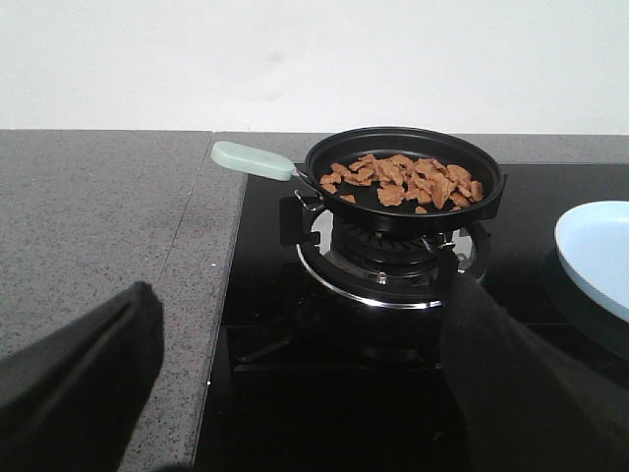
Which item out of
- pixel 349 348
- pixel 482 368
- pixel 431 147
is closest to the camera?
pixel 482 368

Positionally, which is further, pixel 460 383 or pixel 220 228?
pixel 220 228

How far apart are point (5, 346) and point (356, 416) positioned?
10.21 inches

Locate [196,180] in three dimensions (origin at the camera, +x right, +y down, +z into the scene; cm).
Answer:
(-14.0, -4.0, 56.8)

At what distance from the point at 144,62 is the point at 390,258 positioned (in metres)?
0.432

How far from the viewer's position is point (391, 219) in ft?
1.146

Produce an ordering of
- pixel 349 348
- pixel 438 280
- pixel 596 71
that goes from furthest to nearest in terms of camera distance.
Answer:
pixel 596 71
pixel 438 280
pixel 349 348

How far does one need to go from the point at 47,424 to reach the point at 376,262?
34.9cm

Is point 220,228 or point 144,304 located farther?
point 220,228

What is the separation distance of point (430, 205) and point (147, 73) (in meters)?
0.432

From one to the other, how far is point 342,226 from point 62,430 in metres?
0.360

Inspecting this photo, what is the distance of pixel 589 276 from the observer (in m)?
0.415

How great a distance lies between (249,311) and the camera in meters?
0.386

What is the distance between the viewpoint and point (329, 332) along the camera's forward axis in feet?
1.205

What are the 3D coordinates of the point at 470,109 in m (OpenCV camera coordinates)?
(0.218, -0.147, 0.680)

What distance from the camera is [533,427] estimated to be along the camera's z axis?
80 mm

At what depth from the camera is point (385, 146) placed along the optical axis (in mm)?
484

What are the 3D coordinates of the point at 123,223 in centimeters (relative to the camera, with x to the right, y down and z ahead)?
(-19.4, 1.0, 49.0)

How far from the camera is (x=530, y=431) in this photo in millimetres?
80

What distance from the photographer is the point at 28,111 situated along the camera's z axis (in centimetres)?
66.1

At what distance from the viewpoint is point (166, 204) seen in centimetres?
52.4

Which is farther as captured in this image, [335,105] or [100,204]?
[335,105]

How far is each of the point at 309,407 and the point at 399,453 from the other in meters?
0.062
